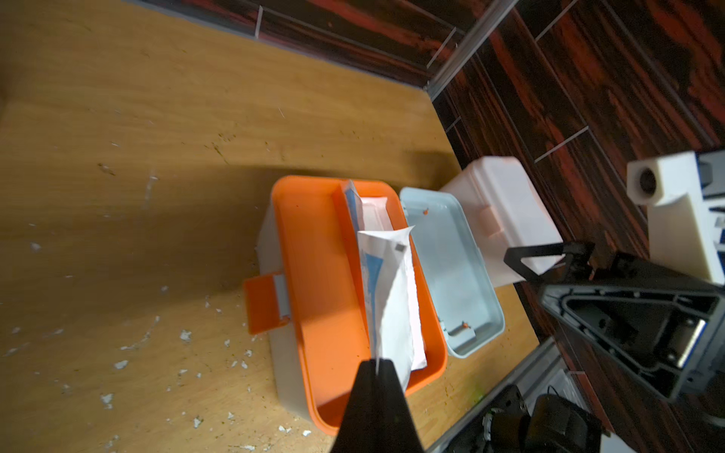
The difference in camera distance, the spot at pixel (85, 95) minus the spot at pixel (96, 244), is 4.5 cm.
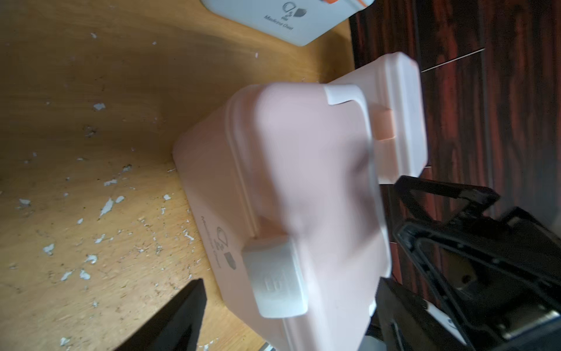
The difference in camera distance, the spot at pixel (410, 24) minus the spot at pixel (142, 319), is 29.9 cm.
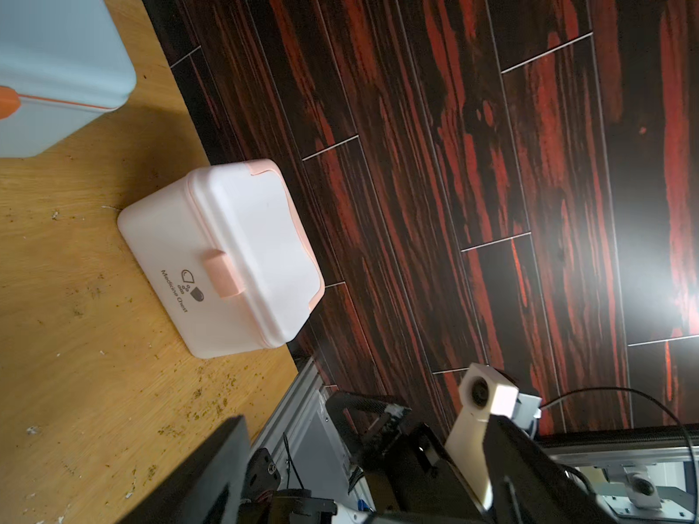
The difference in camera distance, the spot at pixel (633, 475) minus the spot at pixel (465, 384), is 29.5 cm.
